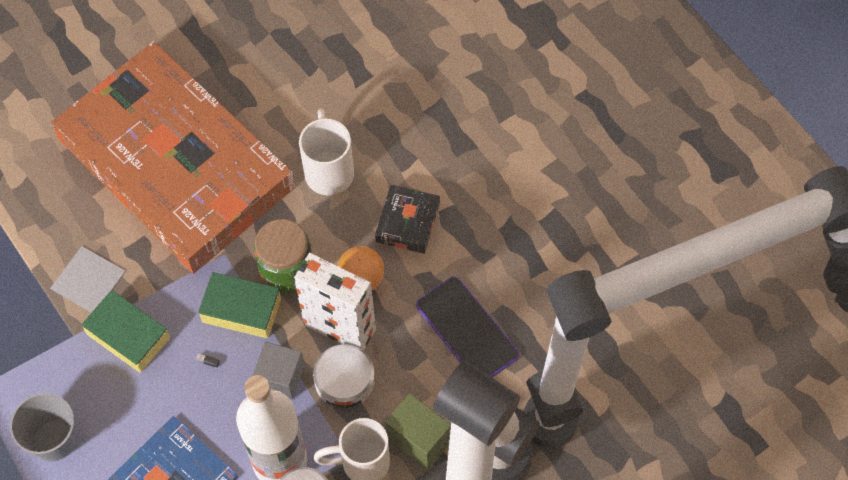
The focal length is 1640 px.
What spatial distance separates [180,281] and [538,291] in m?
0.519

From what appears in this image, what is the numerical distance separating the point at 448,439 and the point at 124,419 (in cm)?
45.5

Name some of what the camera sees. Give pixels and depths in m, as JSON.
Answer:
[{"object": "box", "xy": [407, 219], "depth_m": 2.384}, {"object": "cube", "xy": [280, 368], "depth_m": 2.260}]

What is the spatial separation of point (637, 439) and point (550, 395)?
211 mm

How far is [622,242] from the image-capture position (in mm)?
2393

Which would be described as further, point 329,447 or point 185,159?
point 185,159

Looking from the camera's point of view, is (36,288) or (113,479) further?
(36,288)

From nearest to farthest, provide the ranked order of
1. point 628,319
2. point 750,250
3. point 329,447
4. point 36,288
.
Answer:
point 750,250 → point 329,447 → point 628,319 → point 36,288

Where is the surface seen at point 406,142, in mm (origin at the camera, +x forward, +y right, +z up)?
(2467, -26, 147)

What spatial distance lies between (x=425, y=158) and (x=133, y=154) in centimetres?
43.1

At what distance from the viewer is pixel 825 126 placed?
3394 millimetres

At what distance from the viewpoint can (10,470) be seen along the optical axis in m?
3.108

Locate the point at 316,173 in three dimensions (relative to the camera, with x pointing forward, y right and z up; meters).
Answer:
(2.373, -0.156, 0.096)

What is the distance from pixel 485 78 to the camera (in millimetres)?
2512

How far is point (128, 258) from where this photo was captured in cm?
239.3

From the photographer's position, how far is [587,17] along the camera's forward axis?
2556 mm

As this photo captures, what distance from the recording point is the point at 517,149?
246.0 centimetres

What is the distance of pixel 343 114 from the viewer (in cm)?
248.9
